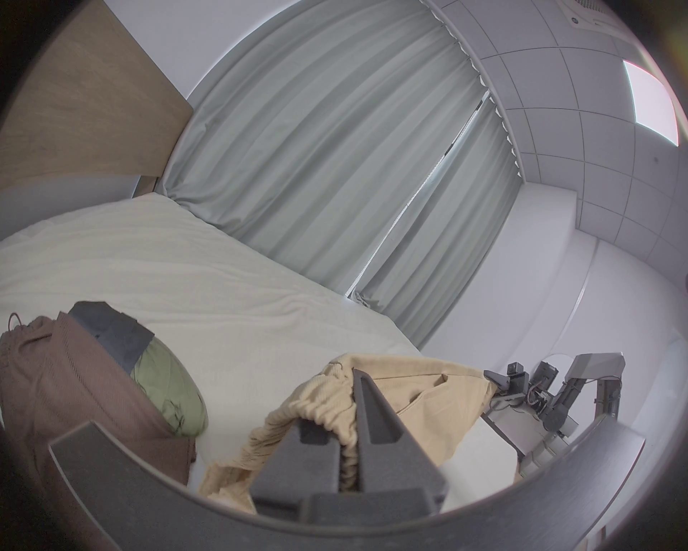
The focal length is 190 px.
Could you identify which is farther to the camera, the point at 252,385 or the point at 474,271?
the point at 474,271

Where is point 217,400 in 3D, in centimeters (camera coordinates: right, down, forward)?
(-20.7, 20.5, 23.1)

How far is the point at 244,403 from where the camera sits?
26.1 centimetres

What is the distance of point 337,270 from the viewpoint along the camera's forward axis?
4.393ft

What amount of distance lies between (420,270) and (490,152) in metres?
1.468

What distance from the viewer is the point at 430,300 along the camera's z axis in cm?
183.2

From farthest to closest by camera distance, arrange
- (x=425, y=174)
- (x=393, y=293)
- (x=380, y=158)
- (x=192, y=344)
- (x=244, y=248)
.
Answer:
(x=393, y=293)
(x=425, y=174)
(x=380, y=158)
(x=244, y=248)
(x=192, y=344)

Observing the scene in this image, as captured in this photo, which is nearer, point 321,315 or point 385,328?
point 321,315

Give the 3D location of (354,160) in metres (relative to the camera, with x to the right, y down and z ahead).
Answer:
(0.066, -0.709, 1.031)

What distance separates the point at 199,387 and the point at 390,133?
1.478m

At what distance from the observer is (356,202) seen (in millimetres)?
1156

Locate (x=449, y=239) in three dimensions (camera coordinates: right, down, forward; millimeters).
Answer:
(1012, -341, 1611)

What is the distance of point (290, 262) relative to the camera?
118.0 centimetres

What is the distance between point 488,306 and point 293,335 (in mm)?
2205

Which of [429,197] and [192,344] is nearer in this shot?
[192,344]

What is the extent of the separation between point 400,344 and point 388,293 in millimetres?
509

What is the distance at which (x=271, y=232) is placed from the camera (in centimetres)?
105.4

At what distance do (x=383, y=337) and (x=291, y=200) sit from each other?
98.4cm

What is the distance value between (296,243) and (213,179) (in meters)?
0.612

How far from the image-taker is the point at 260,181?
2.915 ft

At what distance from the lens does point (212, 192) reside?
815 mm

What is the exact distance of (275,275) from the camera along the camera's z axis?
90.5 centimetres

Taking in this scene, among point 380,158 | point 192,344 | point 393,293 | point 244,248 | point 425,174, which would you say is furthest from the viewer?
point 393,293
